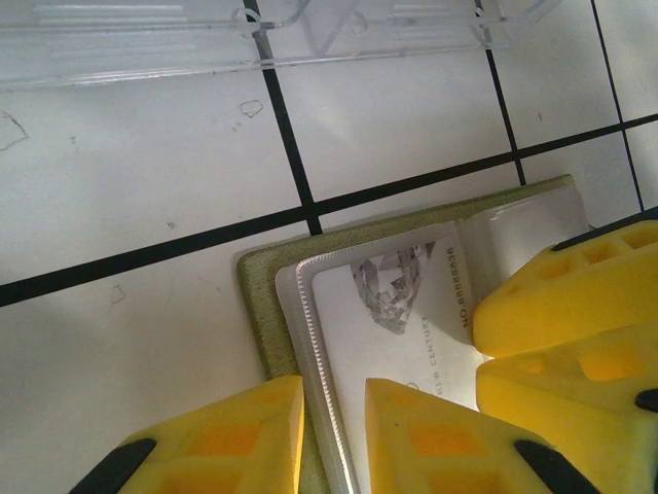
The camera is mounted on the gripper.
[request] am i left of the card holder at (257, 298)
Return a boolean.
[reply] false
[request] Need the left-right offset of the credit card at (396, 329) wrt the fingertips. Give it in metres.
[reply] 0.017 m right
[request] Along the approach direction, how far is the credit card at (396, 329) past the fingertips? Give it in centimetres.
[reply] 2.0 cm
